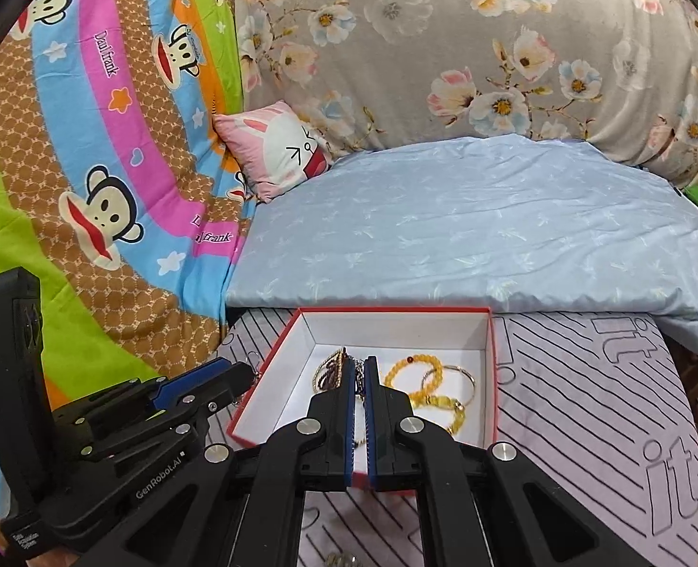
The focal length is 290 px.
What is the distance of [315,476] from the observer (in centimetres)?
6.3

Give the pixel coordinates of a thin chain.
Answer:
(359,368)

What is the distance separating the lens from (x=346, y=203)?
27.55 inches

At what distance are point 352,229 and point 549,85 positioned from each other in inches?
34.19

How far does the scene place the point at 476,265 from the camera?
0.391 meters

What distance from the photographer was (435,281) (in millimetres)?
388

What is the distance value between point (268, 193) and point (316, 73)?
49.4 centimetres

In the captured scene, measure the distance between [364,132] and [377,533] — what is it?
1146 mm

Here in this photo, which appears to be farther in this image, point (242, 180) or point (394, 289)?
point (242, 180)

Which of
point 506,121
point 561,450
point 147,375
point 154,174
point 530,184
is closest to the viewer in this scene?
point 561,450

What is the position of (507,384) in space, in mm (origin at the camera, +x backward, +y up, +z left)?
(-269, -106, -168)

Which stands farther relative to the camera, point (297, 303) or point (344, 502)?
point (297, 303)

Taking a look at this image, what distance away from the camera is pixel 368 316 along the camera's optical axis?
340 millimetres

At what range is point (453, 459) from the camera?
0.200 feet

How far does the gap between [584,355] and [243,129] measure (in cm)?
100.7

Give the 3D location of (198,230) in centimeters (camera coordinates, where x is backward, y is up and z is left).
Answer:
(-60.2, 12.3, 34.1)

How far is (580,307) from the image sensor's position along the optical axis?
0.297 metres

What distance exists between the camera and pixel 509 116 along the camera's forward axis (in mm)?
804
